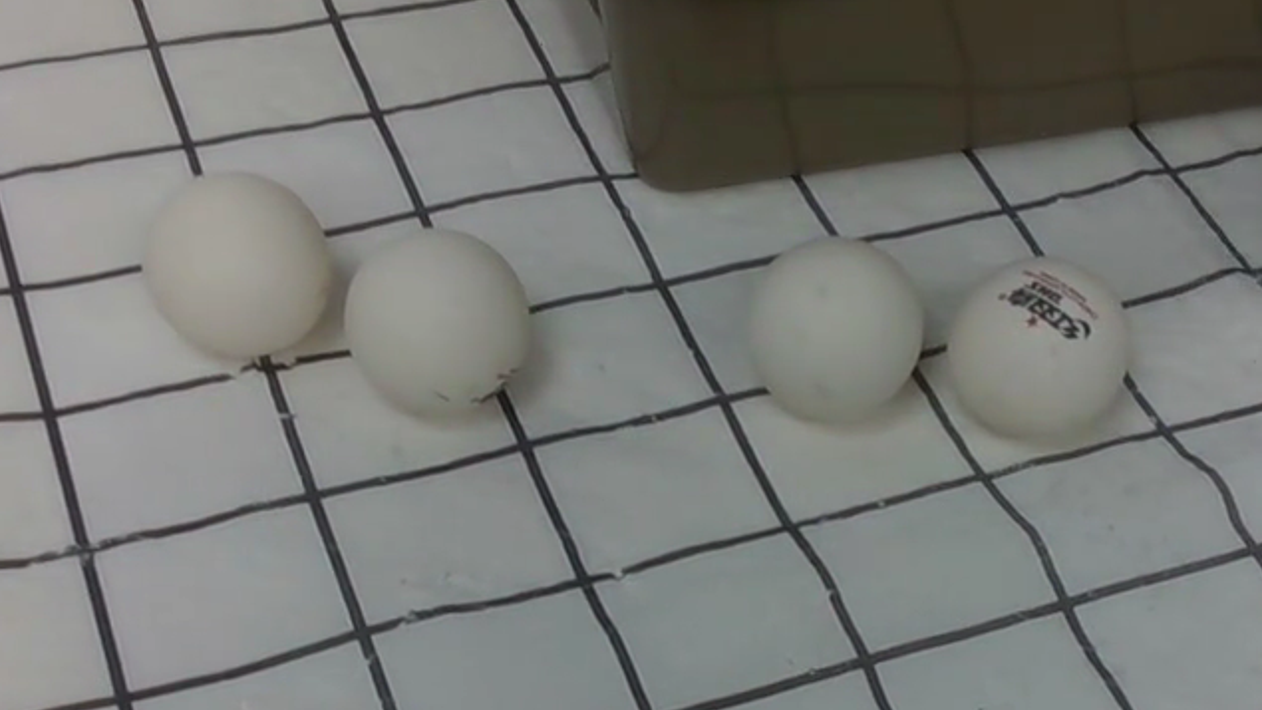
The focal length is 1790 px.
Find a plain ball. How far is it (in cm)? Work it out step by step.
Position in the image: (237, 245)
Endpoints: (171, 198), (307, 334)
Apparent size = √((307 - 171)² + (334 - 198)²) = 192 px
Real size ≈ 4.1 cm
Distance from the camera = focal length · real size / apparent size = 1790 · 4.1 / 192 = 38.2 cm
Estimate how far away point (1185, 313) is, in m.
0.453
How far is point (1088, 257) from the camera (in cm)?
46.1
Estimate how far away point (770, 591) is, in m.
0.389
